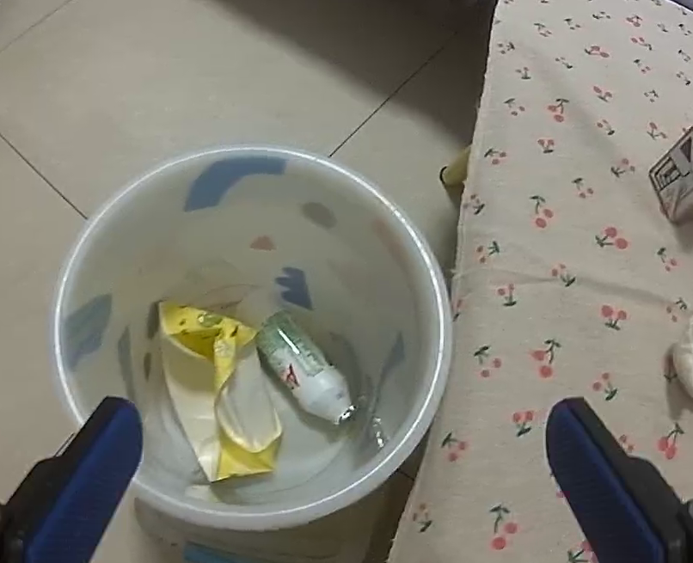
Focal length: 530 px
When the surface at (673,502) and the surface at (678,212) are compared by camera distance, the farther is the surface at (678,212).
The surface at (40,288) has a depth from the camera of 535mm.
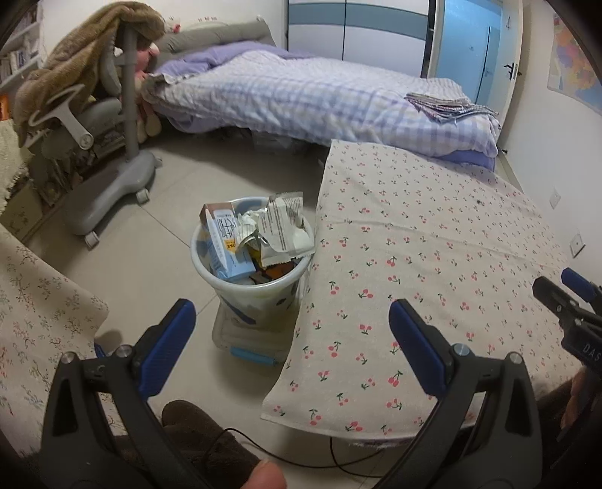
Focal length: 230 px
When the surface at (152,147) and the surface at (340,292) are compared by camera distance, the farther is the surface at (152,147).
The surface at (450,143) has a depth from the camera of 446mm.
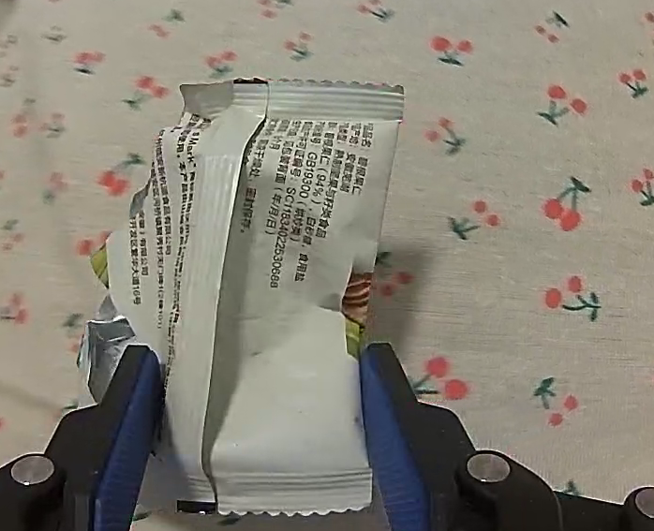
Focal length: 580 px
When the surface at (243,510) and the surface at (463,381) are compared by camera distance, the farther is the surface at (463,381).
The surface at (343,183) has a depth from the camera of 124mm.
